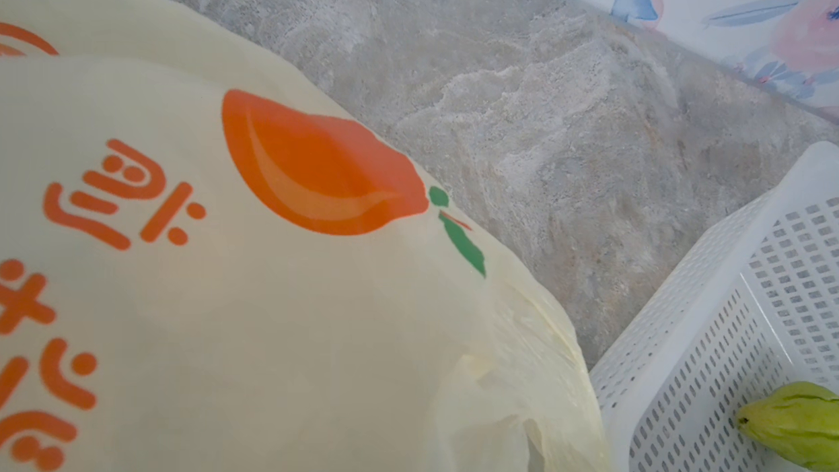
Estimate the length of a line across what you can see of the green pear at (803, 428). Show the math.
Physical size ≈ 6.5 cm
Edge pixels: (786, 458), (827, 389)
Size in the image = sqrt((827 - 786)^2 + (458 - 389)^2) = 80 px
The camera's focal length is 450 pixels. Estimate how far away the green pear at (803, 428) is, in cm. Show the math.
Distance from the camera = focal length * physical size / size in the image = 450 * 6.5 / 80 = 36.6 cm
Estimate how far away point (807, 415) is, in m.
0.37
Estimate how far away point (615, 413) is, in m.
0.23
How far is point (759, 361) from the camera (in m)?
0.43
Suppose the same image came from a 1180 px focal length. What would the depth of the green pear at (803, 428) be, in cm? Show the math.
Distance from the camera = focal length * physical size / size in the image = 1180 * 6.5 / 80 = 95.9 cm
